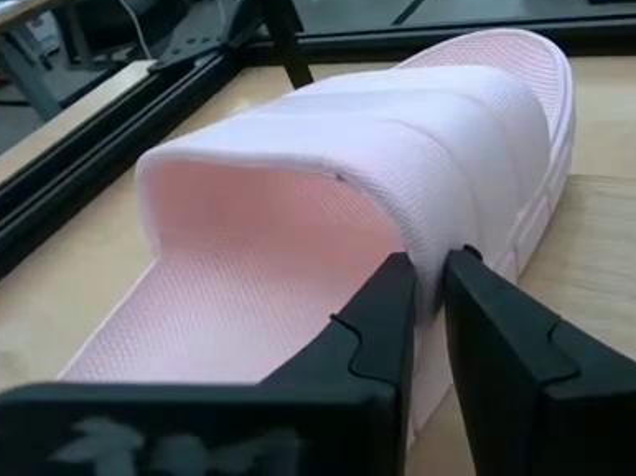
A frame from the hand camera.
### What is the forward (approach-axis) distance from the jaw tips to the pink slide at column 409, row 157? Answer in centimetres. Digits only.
1.2

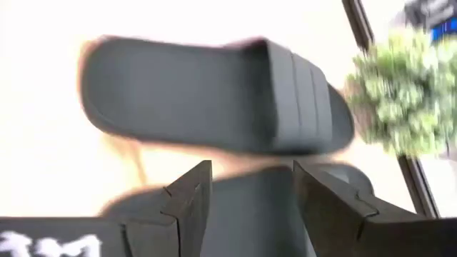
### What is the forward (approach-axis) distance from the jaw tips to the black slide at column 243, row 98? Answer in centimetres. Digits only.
8.7

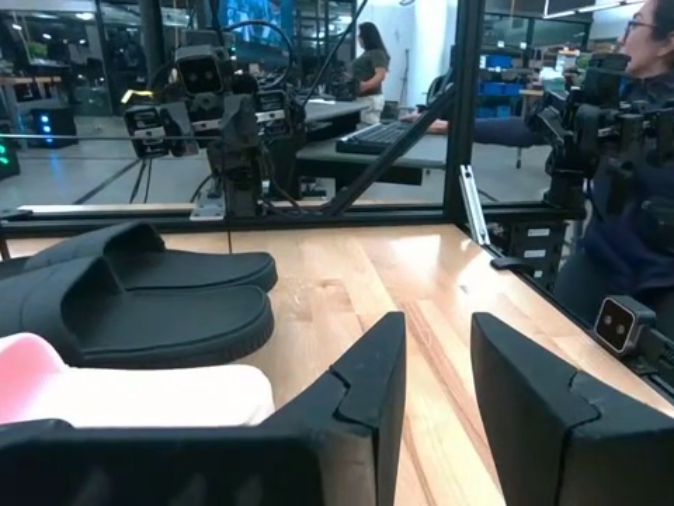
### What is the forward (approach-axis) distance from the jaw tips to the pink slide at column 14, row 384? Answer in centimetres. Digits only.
10.1

